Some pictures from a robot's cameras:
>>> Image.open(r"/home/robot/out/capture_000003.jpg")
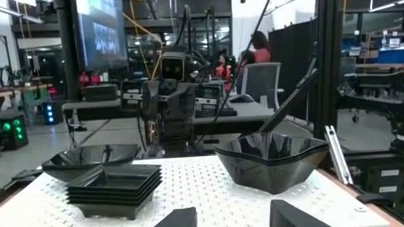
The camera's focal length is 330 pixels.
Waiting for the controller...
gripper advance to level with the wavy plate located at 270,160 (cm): 17.2
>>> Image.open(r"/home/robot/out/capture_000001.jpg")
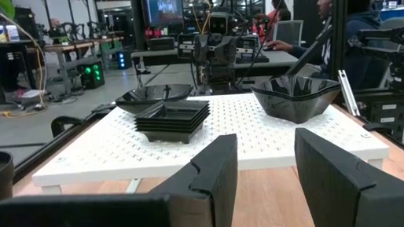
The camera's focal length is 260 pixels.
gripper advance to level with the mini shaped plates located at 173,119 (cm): 13.7
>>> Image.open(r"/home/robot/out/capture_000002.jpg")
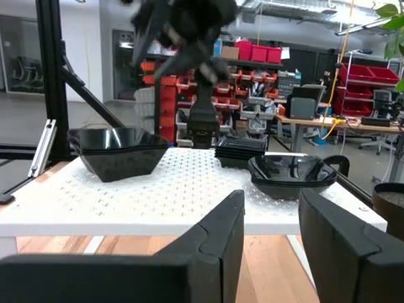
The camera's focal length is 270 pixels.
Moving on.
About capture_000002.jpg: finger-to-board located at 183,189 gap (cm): 17.5
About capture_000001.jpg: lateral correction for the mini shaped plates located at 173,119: left
